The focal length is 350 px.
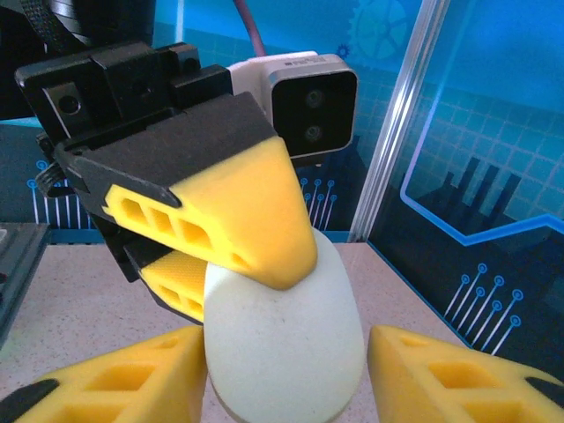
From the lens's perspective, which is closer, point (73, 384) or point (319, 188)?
point (73, 384)

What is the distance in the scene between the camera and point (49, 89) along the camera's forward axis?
0.344ft

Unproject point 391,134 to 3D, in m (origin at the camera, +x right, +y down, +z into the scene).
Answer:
(0.261, -0.194, 0.829)

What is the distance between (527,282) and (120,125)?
639 mm

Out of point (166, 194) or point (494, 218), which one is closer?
point (166, 194)

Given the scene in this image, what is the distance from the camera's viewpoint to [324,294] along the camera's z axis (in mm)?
91

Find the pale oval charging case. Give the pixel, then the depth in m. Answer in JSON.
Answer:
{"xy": [282, 308], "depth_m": 0.087}

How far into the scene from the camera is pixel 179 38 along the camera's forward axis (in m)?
0.617

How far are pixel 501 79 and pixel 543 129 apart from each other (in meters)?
0.126

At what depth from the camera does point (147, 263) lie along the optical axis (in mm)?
130

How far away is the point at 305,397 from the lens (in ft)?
0.253

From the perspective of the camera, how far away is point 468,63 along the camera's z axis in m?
0.667

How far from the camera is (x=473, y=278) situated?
641 millimetres

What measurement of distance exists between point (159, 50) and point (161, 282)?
0.285 ft

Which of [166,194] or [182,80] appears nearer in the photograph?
[166,194]

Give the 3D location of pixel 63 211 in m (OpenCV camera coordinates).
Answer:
(-0.444, -0.008, 0.689)

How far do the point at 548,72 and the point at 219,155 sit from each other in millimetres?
646

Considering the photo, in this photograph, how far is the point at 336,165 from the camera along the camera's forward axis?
0.849 metres
